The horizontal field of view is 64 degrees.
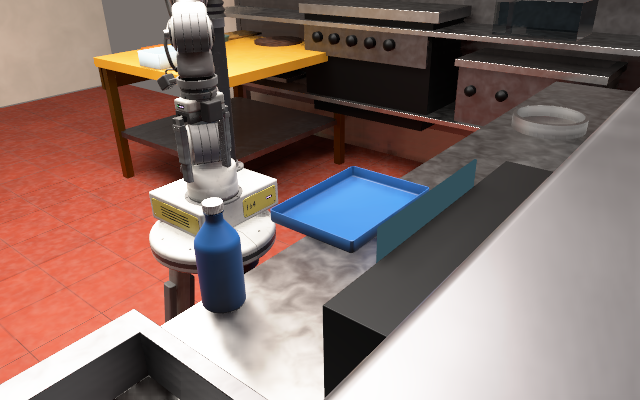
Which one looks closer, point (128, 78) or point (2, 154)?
point (128, 78)

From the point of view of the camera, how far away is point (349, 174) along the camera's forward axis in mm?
1542

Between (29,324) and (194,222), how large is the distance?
157.0 centimetres

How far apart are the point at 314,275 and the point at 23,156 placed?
405.2 centimetres

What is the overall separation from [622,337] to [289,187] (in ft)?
11.833

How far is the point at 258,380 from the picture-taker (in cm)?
83.5

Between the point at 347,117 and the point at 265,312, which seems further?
the point at 347,117

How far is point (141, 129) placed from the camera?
12.207 feet

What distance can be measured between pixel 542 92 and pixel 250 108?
2.387 m

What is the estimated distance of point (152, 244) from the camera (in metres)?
1.335

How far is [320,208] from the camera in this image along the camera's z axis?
1369 mm

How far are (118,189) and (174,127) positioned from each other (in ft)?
9.879

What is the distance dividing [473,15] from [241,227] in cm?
246.1

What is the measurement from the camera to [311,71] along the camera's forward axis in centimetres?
363.1

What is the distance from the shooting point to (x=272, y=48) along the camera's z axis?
364.0cm

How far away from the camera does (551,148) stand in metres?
1.740

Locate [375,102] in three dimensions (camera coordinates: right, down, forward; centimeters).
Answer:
(36.3, -63.8, 338.0)

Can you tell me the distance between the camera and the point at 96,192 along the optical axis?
3.624 metres

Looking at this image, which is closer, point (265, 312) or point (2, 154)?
point (265, 312)

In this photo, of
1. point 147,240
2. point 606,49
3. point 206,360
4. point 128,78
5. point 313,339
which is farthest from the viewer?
point 128,78

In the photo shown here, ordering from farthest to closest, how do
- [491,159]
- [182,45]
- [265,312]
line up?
[491,159] > [265,312] > [182,45]

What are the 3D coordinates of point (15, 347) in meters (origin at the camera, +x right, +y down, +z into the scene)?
(-1.310, 0.635, 2.223)

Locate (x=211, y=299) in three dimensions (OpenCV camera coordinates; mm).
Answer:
(-204, 187, 971)
